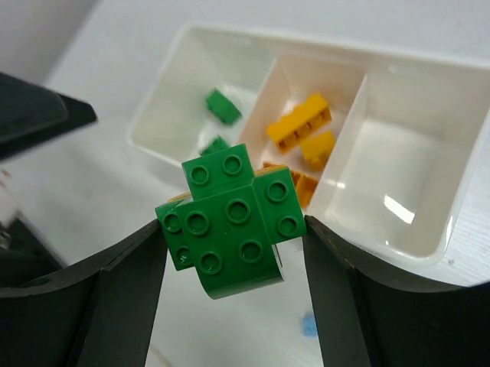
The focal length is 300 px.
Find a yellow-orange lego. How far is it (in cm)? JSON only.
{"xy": [305, 183], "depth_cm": 26.8}
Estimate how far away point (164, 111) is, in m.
0.320
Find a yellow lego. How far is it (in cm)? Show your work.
Position in the image: (308, 116)
Opposite edges: (274, 142), (327, 103)
Size in the image = sqrt((327 - 274)^2 + (142 - 103)^2) = 66 px
Physical size: about 6.2 cm
Depth = focal length * physical size / size in the image = 300 * 6.2 / 66 = 28.2 cm
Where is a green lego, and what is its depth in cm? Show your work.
Position in the image: (222, 107)
Opposite edges: (209, 94), (235, 121)
Size in the image = sqrt((235 - 209)^2 + (121 - 94)^2) = 37 px
Physical size: about 4.2 cm
Depth = focal length * physical size / size in the image = 300 * 4.2 / 37 = 34.1 cm
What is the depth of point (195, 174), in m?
0.137
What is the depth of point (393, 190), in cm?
27.8
